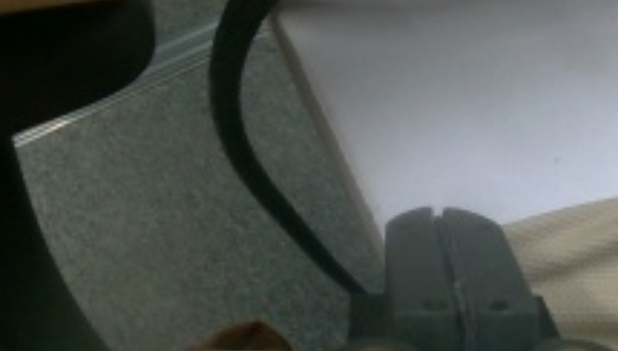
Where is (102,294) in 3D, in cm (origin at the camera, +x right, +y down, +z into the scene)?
(-33.1, 19.5, 104.2)

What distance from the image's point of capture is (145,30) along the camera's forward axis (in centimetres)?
15.6

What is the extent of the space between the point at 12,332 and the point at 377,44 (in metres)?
0.178

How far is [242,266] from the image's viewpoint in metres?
1.020

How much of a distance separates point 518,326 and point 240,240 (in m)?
0.983

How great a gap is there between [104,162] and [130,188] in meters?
0.083

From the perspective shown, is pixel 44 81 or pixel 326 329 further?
pixel 326 329

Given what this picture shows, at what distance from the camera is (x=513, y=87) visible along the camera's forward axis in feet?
0.525

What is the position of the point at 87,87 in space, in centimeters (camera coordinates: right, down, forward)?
(-5.0, -2.0, 15.3)

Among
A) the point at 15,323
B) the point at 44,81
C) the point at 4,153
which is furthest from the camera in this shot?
the point at 15,323

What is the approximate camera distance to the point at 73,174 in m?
1.191

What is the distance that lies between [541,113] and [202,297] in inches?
35.57

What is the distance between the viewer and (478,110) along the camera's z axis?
15.9 cm

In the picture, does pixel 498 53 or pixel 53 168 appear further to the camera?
pixel 53 168

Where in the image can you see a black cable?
[234,125]

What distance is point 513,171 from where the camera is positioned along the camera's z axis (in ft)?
0.481

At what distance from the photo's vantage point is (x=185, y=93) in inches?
48.68

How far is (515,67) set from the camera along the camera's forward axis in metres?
0.163
